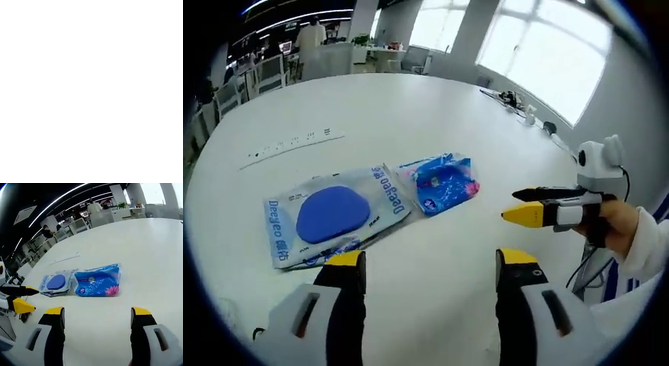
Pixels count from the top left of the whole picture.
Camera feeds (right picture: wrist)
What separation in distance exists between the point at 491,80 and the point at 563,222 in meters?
2.464

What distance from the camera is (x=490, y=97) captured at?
974 millimetres

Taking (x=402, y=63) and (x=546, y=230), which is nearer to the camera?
(x=546, y=230)

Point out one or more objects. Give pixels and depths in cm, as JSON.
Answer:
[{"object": "blue tissue pack", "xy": [443, 184], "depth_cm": 27.7}, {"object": "white counter", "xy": [411, 113], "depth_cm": 44.5}]

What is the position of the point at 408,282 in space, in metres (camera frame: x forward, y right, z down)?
(0.168, -0.027, 0.124)

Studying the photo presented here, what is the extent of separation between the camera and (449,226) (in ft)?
0.781

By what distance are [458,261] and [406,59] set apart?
10.130 ft

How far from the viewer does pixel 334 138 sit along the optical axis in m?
0.292

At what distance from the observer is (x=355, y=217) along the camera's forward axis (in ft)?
0.620

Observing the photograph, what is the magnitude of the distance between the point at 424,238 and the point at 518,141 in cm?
56.4

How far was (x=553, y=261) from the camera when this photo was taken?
0.770ft

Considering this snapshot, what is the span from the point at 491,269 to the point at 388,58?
3584mm

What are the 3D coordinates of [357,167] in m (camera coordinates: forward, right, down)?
(0.262, -0.131, -0.024)

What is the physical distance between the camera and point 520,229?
272 mm

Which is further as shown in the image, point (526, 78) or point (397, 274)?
point (526, 78)

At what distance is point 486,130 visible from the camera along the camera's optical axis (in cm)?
52.0

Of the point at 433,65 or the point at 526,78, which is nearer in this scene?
the point at 526,78

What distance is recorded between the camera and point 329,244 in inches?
6.15
